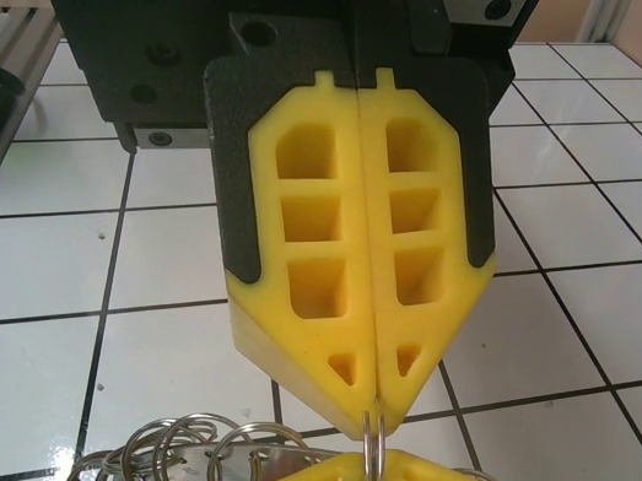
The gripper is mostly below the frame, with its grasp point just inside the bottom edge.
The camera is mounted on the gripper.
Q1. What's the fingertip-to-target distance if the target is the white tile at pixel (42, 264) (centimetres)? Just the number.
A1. 31.8

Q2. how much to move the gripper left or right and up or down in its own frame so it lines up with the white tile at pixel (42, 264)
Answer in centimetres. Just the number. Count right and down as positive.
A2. [-21.6, 4.9]

